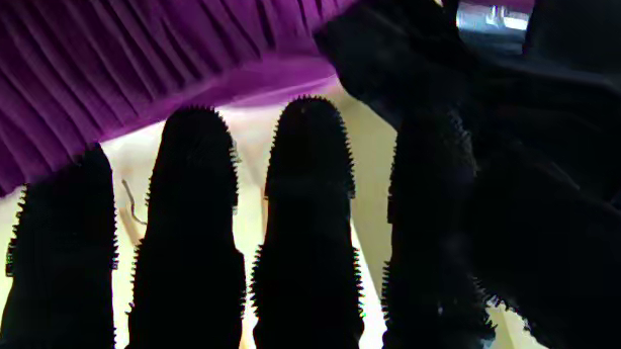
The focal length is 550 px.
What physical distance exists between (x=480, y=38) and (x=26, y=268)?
101mm

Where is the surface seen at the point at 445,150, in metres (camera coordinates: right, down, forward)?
(0.026, -0.005, 0.105)

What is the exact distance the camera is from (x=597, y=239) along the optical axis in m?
0.071

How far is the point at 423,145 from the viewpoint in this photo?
0.347ft

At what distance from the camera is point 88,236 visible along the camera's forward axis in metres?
0.095

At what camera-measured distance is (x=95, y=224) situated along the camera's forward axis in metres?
0.096

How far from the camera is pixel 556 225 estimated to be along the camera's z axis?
0.249ft

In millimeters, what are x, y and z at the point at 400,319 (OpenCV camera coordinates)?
(16, 26, 100)

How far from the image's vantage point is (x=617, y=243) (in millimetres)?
70

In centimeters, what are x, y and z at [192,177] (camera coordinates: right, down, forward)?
(-2.0, 0.0, 9.4)

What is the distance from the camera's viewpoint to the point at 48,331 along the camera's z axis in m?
0.091

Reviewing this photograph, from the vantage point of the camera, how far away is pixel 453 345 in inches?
3.80

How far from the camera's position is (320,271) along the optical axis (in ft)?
0.321
